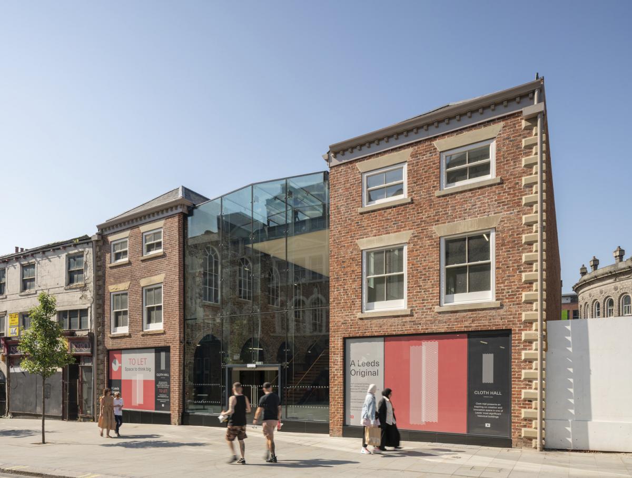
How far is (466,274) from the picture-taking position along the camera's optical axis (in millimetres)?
14477

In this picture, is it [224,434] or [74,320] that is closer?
[224,434]

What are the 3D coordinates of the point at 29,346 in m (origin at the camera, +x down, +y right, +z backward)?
(3.71, -9.91, -18.47)

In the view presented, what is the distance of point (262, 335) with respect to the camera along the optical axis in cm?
1938

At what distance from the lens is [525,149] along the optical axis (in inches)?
539

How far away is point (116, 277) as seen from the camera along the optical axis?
2492 centimetres

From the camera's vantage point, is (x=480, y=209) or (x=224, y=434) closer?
(x=480, y=209)

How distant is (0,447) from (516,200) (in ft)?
56.0

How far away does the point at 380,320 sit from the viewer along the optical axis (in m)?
15.7

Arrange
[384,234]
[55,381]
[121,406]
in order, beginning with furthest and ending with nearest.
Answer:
[55,381], [121,406], [384,234]

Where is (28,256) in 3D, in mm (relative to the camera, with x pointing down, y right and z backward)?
(975, -15637, -29094)

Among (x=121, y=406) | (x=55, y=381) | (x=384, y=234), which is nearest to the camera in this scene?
(x=384, y=234)

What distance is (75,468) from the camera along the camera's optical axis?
12.3 metres

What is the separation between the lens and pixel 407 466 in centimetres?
1131

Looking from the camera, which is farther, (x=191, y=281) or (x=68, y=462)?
(x=191, y=281)

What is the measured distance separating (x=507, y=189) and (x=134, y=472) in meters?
11.1

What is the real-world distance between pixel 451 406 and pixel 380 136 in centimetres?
808

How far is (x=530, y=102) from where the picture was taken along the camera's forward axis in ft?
44.9

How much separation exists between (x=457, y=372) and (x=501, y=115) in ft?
22.7

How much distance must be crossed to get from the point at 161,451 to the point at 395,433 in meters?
6.54

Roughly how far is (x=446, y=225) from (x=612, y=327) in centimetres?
470

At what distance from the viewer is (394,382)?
50.1 ft

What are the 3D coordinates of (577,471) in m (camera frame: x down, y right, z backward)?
(4.52, 5.08, -10.38)
